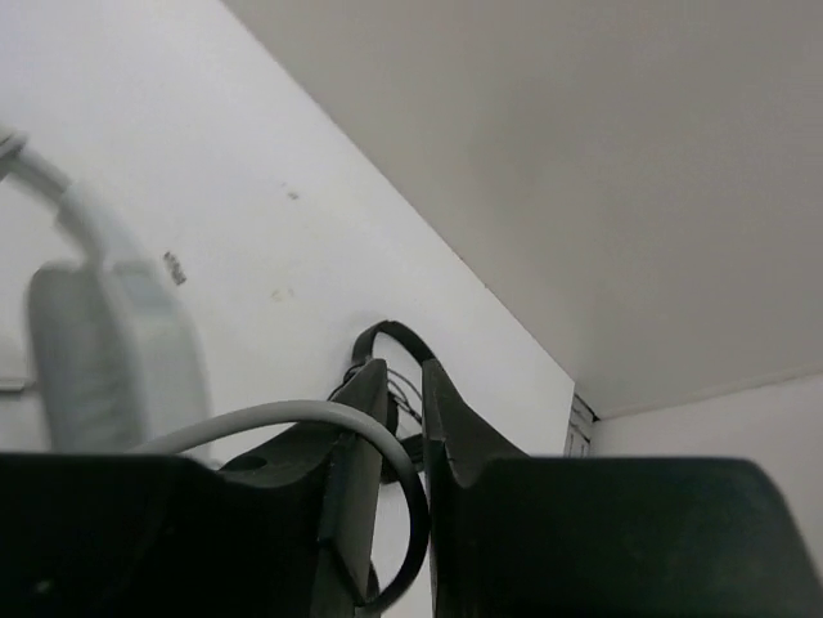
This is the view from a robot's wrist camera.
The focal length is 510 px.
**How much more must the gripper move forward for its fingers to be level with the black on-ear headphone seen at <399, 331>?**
Roughly 0.262 m.

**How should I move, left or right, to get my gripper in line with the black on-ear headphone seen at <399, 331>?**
Left, judging by the image.

